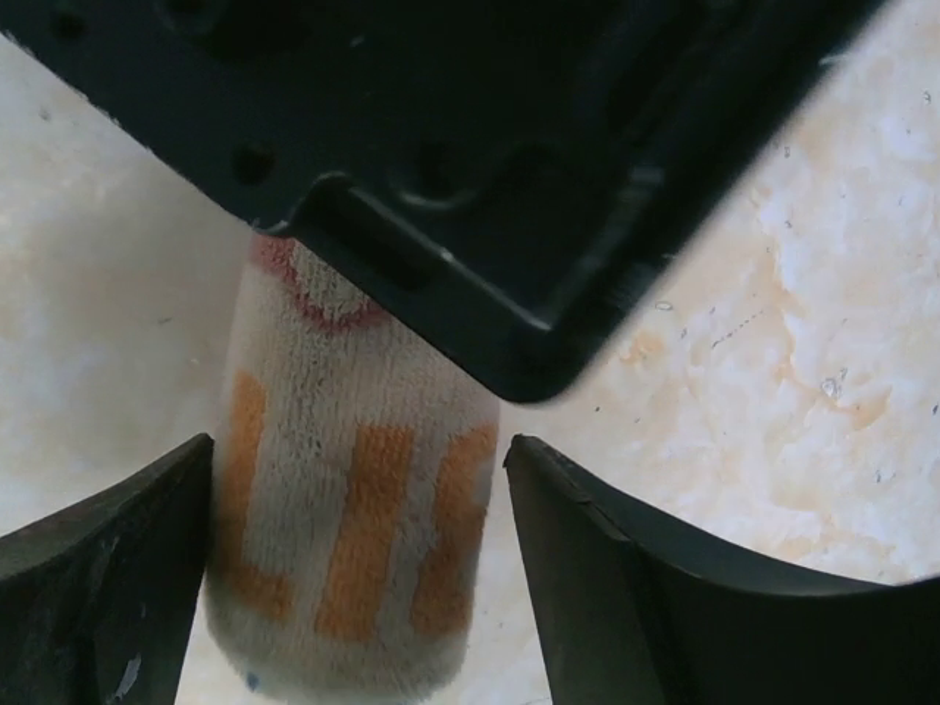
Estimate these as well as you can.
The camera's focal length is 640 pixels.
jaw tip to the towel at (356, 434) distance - 38 millimeters
